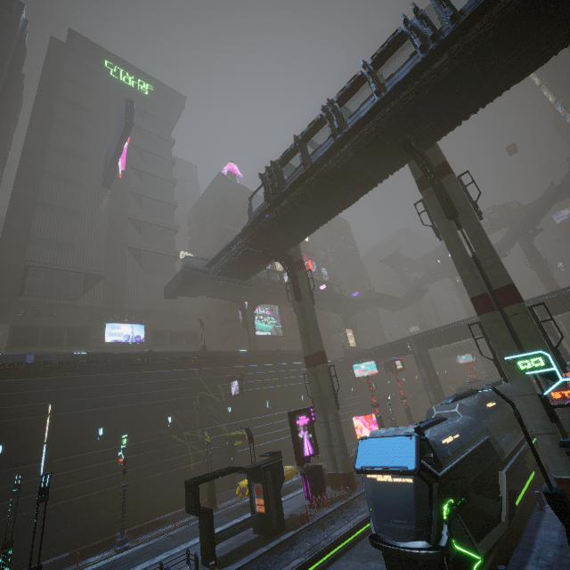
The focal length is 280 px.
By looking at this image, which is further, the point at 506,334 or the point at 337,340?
the point at 337,340

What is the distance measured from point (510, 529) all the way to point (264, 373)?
2648cm

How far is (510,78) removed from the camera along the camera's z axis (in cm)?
1535

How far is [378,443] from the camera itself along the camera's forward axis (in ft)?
35.7

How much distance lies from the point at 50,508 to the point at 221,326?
33863 millimetres

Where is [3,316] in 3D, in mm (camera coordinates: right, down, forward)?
(-37832, 4243, 38250)

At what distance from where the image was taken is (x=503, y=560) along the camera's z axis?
38.7ft

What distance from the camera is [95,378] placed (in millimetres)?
24750

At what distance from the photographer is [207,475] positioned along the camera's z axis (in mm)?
15539

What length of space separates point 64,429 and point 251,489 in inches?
630

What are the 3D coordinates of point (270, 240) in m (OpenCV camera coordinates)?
(-1.32, -3.97, 25.69)

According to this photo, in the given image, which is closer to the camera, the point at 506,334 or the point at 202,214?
the point at 506,334

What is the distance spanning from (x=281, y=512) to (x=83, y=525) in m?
15.8

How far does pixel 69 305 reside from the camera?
3825cm

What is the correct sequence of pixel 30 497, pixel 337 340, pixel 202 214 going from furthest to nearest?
pixel 337 340 > pixel 202 214 > pixel 30 497

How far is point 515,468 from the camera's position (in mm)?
14398

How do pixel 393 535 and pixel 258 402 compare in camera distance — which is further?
pixel 258 402

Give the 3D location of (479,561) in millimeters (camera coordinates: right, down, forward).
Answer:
(6700, 9521, 9812)

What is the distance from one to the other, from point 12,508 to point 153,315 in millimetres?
28740

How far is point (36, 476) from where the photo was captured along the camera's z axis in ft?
66.2

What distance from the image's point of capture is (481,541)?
1036 centimetres

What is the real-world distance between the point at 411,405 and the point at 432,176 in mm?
52262

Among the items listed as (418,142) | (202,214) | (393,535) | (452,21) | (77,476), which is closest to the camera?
(393,535)
